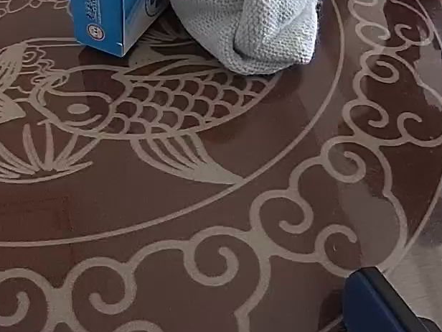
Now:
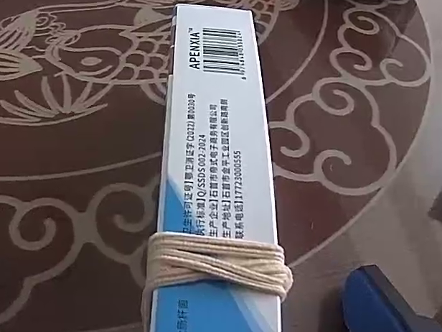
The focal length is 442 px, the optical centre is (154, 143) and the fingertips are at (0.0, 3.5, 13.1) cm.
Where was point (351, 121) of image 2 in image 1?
[360, 189]
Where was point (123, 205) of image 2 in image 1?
[101, 282]
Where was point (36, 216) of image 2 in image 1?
[9, 288]
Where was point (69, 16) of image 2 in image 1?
[59, 52]
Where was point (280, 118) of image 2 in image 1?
[283, 185]
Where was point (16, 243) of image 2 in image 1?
out of view
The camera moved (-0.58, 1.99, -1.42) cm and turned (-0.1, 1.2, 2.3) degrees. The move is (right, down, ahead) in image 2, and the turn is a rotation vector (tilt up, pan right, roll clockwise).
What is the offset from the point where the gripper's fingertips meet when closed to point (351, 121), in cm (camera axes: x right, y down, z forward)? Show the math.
In image 1: (360, 189)
Lens distortion: too large to triangulate
Depth by eye: about 14.6 cm
Right of the camera: about 7.0 cm
Down from the camera: about -0.8 cm
Offset = (right, down, depth) - fingertips = (7.0, -0.8, 14.6) - (0.0, 3.5, 13.1) = (7.0, -4.3, 1.5) cm
Between the fingers? no
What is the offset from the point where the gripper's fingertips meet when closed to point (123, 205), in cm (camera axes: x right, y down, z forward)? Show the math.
In image 1: (101, 282)
Lens distortion: small
Without the rotation = (101, 282) rotated by (0.1, -1.2, -2.3) degrees = (97, 284)
Disparity in y = 284 - 205 = 79 px
Pixels from centre = 284 - 143 = 141 px
Depth = (focal length * move down - pixels from centre * move ahead) / disparity = (442 * 1.99 - 141 * (-1.42)) / 79 = (879.58 - (-200.22)) / 79 = 1079.8 / 79 = 13.7 cm
Right of the camera = (x - centre x) * depth / focal length = (123 - 154) * 13.7 / 442 = -1.0 cm
Down from the camera = (y - centre y) * depth / focal length = (205 - 143) * 13.7 / 442 = 1.9 cm
Offset = (right, down, depth) - fingertips = (-1.0, 1.9, 13.7) - (0.0, 3.5, 13.1) = (-1.0, -1.6, 0.6) cm
Between the fingers? maybe
